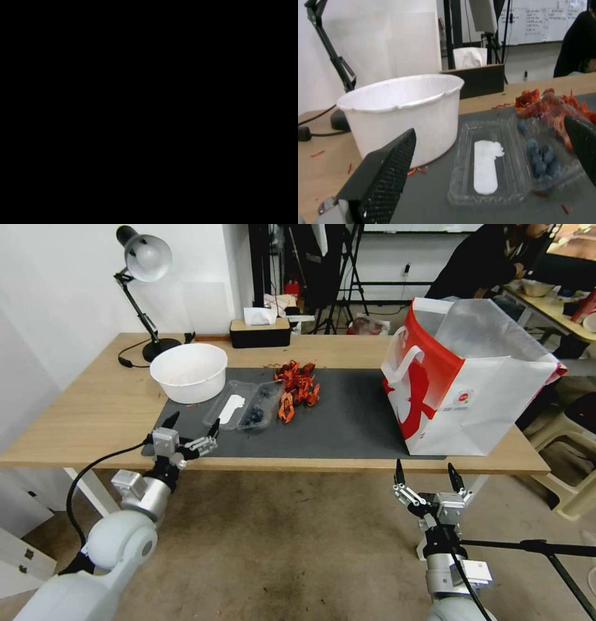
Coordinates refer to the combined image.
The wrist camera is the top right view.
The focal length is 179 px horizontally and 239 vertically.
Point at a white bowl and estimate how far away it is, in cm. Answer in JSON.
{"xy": [404, 107], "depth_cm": 25.1}
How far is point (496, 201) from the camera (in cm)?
22.6
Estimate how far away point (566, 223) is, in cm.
19.6
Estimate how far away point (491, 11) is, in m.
1.179
